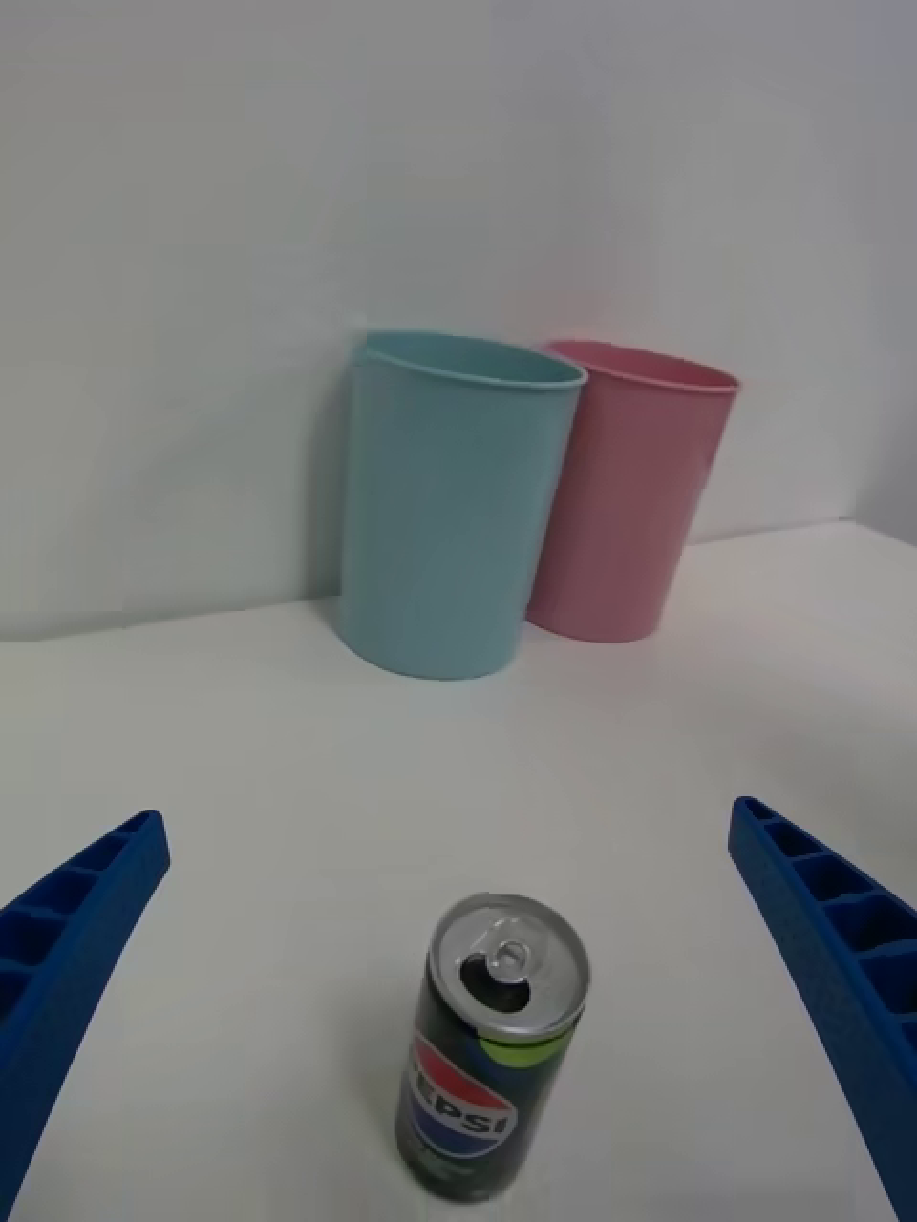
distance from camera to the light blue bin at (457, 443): 47.5 centimetres
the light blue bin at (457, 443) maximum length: 27.0 centimetres
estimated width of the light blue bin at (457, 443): 14.3 centimetres
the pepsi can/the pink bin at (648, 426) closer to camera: The pepsi can
